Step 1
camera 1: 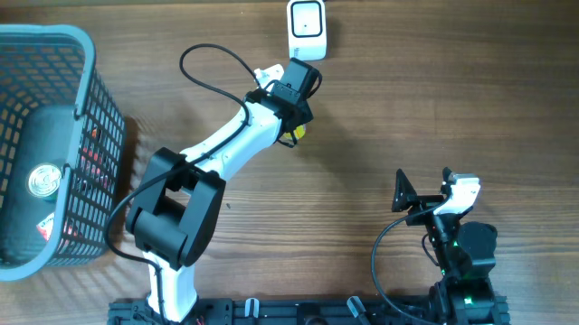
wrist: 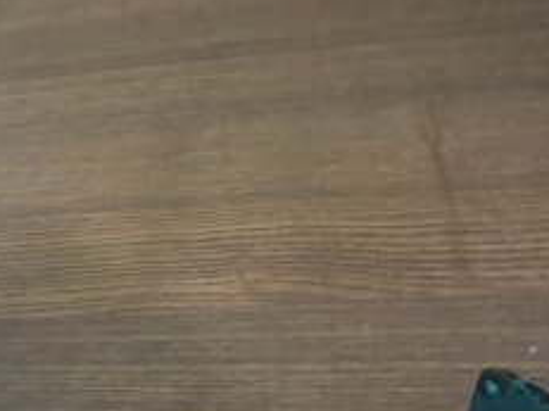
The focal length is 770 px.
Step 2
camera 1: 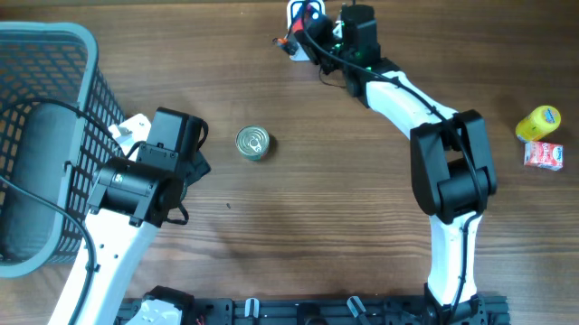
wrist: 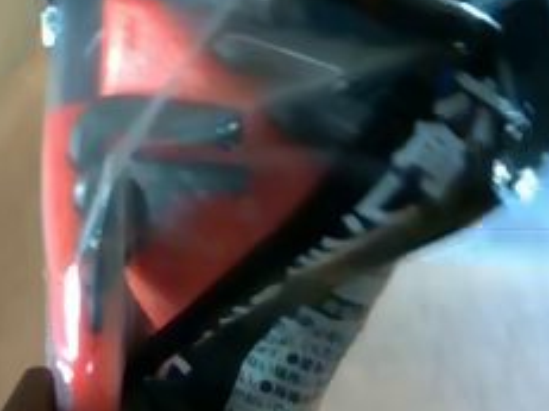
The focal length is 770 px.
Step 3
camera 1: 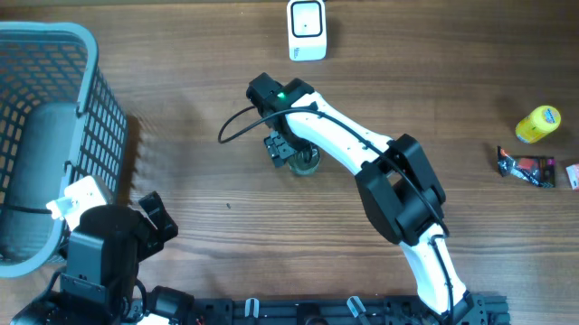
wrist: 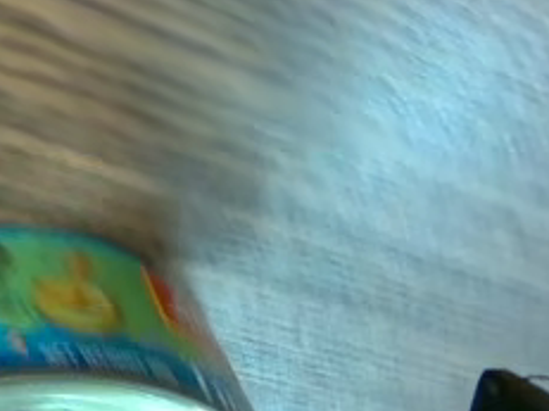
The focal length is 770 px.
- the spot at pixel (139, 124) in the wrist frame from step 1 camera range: 0.349 m
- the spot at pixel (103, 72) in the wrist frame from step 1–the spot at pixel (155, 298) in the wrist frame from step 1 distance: 0.148 m
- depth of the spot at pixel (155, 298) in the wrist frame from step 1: 0.279 m
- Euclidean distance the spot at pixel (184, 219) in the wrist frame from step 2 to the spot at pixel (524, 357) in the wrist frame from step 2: 0.139 m
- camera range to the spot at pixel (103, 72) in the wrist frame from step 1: 0.380 m
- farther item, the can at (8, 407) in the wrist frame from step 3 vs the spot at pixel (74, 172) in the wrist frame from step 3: the spot at pixel (74, 172) in the wrist frame from step 3
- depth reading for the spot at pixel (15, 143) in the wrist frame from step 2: 0.477 m
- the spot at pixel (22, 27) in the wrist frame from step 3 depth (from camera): 0.092 m
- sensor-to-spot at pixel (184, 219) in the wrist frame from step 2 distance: 0.089 m
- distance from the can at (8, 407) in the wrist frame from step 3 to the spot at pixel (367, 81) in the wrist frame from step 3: 0.067 m
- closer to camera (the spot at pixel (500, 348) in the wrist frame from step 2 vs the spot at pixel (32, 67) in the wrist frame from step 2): the spot at pixel (500, 348) in the wrist frame from step 2
